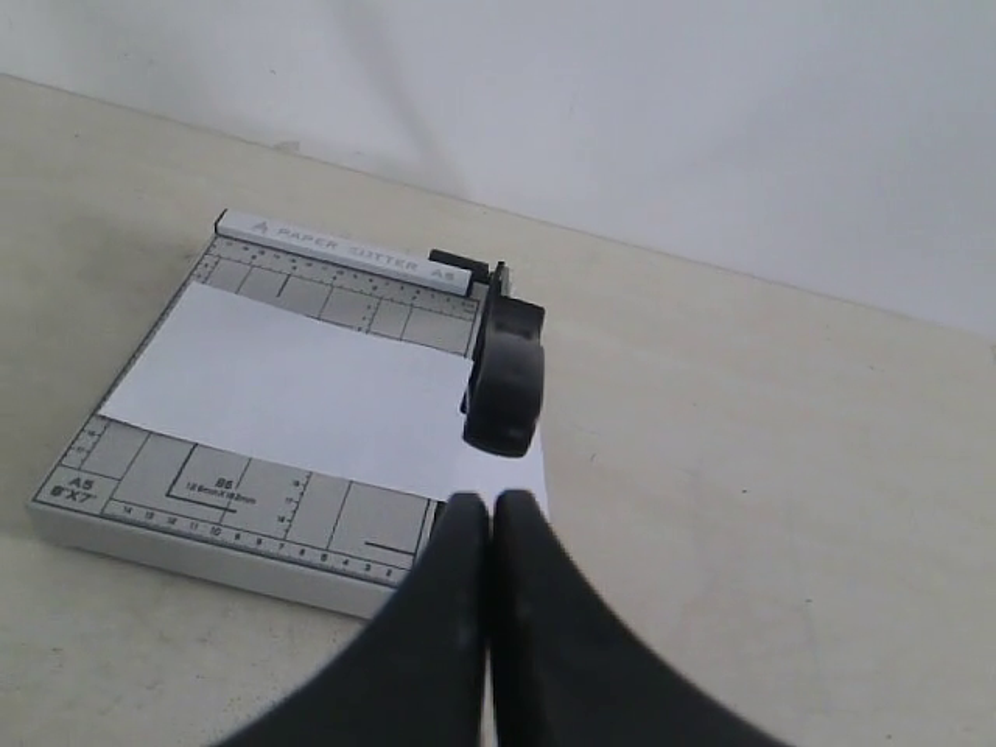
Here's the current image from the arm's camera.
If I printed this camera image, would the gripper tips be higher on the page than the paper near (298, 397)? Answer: No.
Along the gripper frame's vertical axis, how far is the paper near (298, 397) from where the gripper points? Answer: Shift 9.9 centimeters down.
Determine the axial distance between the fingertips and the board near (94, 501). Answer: Looks like 20.0 centimeters.
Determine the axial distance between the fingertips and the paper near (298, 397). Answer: Looks like 27.0 centimeters.
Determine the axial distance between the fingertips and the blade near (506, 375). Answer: Looks like 8.6 centimeters.
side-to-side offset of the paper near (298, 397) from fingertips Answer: Around 10.1 centimeters to the left.
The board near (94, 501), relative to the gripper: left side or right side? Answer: Left, I think.
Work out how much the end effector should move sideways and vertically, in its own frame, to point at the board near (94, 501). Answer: It's 17.7 centimeters to the left and 11.7 centimeters down in the gripper's frame.
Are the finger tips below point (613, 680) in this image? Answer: No.
